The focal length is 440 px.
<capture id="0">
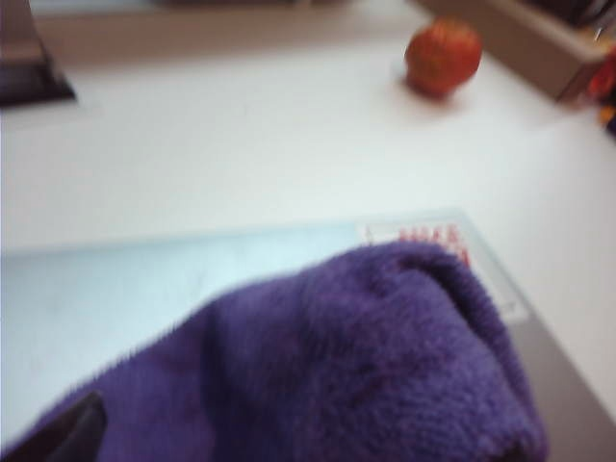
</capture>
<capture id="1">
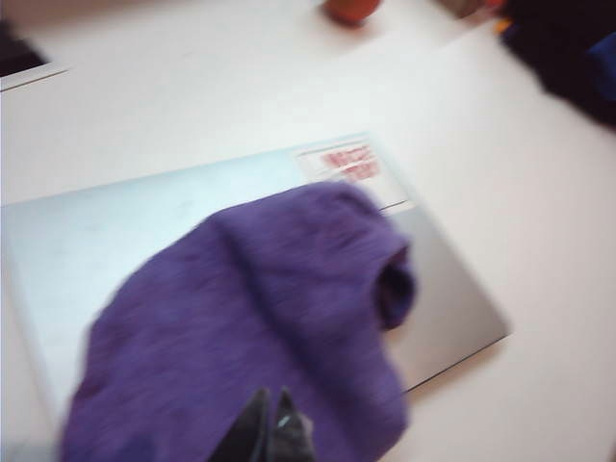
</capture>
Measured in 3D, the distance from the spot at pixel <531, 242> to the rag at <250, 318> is 31.0 cm.
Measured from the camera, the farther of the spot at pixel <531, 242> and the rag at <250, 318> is the spot at pixel <531, 242>.
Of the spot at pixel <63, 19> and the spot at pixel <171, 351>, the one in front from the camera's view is the spot at pixel <171, 351>.
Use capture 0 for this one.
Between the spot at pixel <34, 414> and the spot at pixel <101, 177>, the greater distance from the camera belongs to the spot at pixel <101, 177>.
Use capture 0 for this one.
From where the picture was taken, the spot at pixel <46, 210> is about 26.1 cm away.
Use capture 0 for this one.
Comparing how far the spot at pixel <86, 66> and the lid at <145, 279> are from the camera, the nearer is the lid at <145, 279>.
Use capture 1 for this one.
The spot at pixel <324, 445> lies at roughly 26.9 cm from the camera.
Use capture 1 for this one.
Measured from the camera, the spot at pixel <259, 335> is 29.1 cm away.
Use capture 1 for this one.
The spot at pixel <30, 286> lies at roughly 27.9 cm from the camera.
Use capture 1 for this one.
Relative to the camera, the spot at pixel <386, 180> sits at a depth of 41.3 cm.
